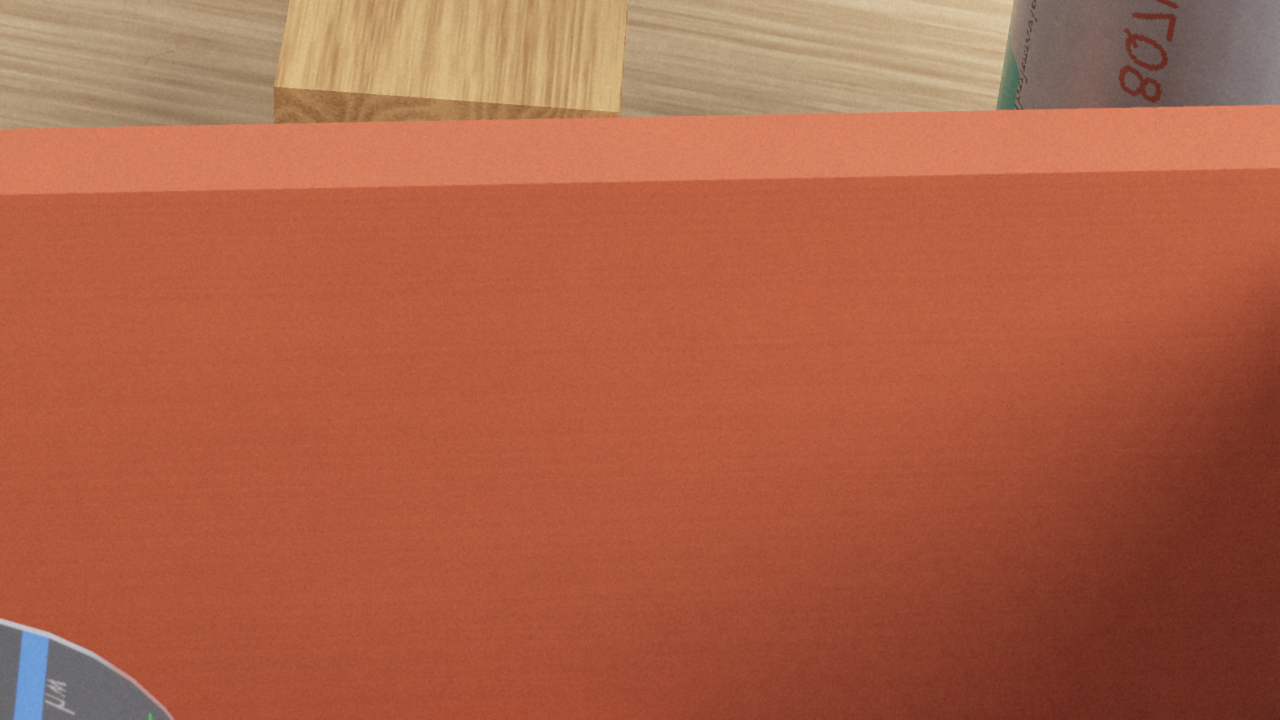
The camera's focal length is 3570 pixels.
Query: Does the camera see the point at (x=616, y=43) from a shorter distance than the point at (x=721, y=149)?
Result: no
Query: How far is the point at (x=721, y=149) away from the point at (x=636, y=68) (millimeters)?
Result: ~205 mm
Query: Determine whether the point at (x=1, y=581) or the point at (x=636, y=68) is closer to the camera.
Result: the point at (x=1, y=581)
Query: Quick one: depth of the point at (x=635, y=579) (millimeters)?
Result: ~524 mm
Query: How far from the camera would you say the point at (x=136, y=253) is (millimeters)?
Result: ~470 mm
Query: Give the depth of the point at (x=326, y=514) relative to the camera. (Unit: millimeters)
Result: ~508 mm
